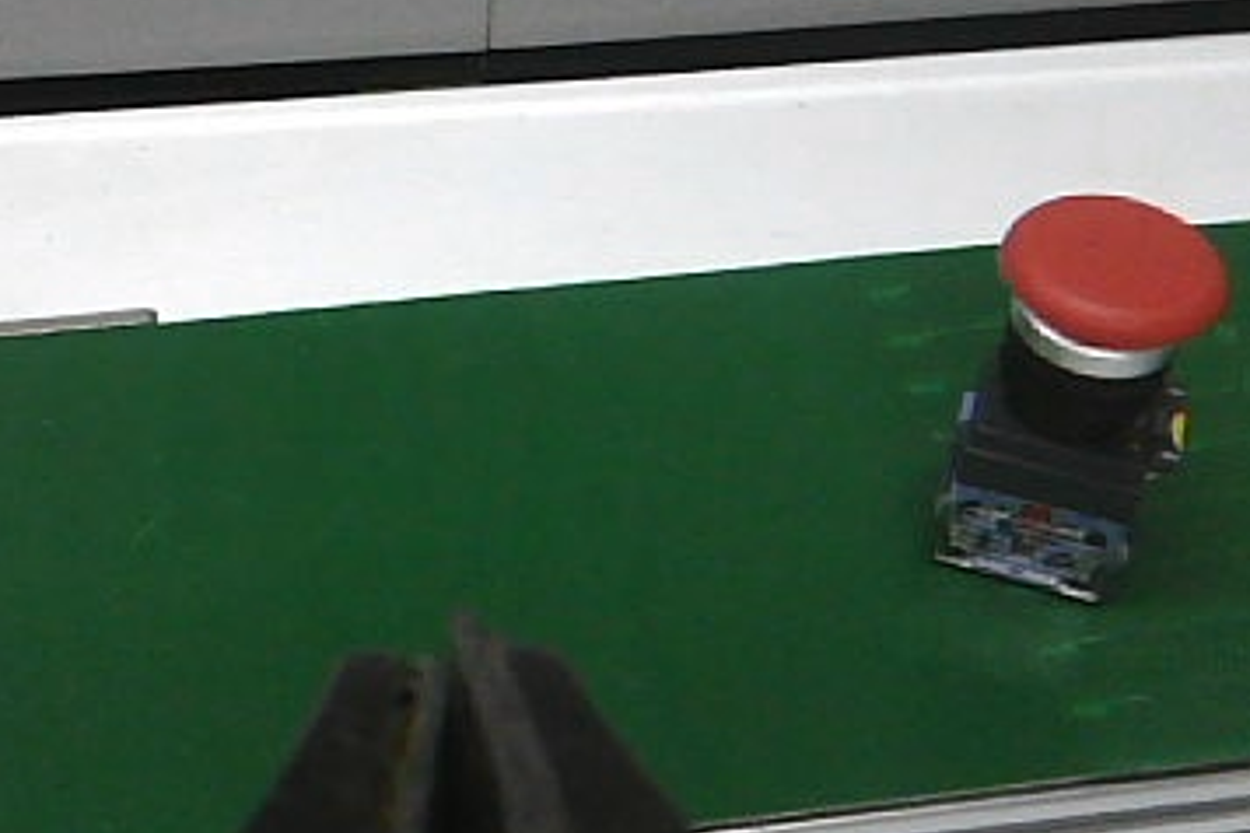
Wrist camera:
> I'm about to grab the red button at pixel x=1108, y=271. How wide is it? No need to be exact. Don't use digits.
four centimetres
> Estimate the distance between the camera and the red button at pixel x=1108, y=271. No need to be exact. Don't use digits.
thirty-one centimetres
